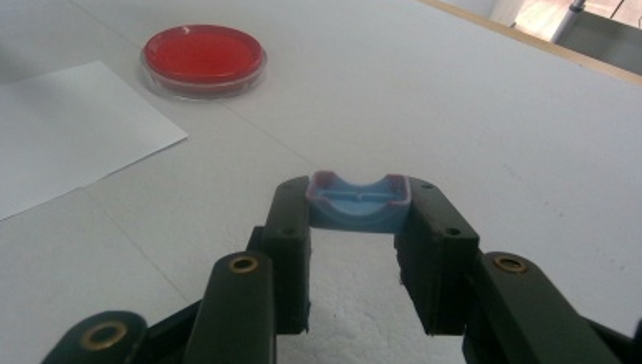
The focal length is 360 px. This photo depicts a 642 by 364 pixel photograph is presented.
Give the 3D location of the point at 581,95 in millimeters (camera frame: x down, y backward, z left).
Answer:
(-72, -295, -215)

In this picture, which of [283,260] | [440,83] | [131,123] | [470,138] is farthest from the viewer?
[440,83]

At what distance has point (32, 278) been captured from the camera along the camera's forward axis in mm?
132

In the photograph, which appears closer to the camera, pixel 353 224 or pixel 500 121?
pixel 353 224

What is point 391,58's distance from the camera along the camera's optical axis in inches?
11.68

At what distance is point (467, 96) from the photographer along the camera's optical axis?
0.880ft

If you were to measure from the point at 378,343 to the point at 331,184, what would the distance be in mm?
77

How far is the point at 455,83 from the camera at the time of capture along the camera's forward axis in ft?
0.923

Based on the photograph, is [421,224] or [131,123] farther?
[131,123]

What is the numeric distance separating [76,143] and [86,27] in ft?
0.458

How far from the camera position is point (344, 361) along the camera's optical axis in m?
0.125

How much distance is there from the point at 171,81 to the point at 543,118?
25.6 cm

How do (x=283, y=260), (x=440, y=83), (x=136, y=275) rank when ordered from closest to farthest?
(x=283, y=260) → (x=136, y=275) → (x=440, y=83)

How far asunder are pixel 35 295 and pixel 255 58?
0.571 feet

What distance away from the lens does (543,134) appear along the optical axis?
9.66 inches

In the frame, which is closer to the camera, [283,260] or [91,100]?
[283,260]

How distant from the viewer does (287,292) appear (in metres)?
0.065

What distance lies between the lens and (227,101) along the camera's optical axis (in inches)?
8.88

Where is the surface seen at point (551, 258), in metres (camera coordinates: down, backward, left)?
(0.037, -0.169, -0.110)

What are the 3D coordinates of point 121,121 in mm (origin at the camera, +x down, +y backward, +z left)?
(-34, -199, 111)

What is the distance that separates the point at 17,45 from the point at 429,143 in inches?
10.97

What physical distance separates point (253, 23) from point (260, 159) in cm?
17.4

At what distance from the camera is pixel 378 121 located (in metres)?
0.231
